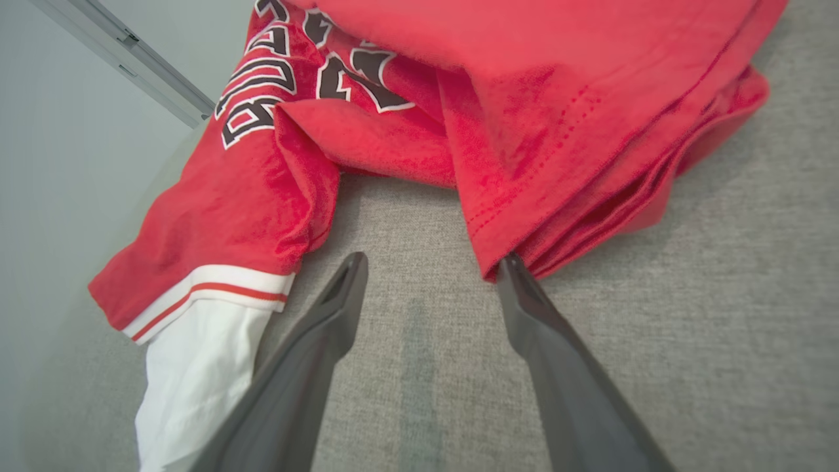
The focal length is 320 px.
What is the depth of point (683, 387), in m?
0.082
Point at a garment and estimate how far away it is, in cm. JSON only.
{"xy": [543, 105], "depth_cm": 9.1}
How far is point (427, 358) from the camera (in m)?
0.119
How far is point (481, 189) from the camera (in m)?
0.108
